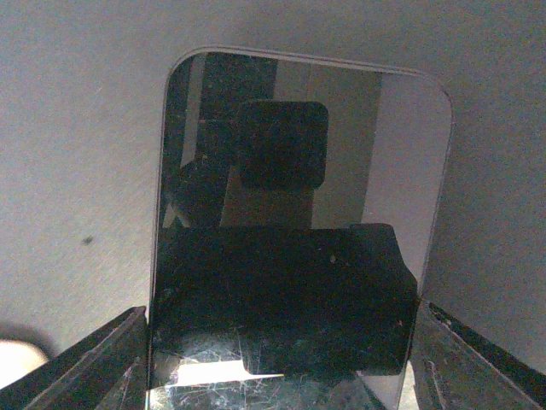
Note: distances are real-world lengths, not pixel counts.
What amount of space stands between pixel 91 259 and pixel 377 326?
0.341 ft

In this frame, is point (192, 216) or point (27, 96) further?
point (27, 96)

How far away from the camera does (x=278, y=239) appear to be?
0.292ft

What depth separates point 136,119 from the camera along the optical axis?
110 mm

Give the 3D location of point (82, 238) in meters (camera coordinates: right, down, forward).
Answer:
(-0.071, 0.012, 0.125)

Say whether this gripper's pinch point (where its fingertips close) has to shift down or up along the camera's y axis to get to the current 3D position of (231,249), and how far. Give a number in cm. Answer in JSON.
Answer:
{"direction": "up", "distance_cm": 2.2}

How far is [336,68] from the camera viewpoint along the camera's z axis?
84mm

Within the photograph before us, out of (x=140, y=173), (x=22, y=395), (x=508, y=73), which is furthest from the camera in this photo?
(x=140, y=173)

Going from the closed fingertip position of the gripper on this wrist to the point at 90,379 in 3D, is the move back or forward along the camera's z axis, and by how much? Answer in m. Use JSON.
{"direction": "back", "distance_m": 0.031}

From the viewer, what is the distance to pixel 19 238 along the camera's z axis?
5.26 inches

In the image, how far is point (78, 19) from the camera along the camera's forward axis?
0.11 meters

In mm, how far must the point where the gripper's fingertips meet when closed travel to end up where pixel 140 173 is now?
67

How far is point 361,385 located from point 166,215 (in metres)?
0.07

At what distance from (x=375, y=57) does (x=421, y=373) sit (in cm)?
8.3

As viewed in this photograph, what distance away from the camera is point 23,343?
141 millimetres

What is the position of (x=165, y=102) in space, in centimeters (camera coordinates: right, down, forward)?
(-2.6, -2.6, 8.4)

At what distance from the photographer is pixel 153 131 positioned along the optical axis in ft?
0.36

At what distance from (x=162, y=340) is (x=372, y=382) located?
0.06m

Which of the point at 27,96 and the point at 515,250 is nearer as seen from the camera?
the point at 515,250

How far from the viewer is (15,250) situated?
13.5cm

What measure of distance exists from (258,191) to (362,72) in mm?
40

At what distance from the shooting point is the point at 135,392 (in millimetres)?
83

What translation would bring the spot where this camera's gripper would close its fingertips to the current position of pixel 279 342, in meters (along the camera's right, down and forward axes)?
(0.000, 0.004, -0.004)

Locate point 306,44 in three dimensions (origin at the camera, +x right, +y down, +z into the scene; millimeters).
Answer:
(10, -45, 93)

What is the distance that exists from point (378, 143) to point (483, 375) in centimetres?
5.6

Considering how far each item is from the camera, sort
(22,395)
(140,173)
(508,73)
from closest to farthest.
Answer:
(22,395), (508,73), (140,173)
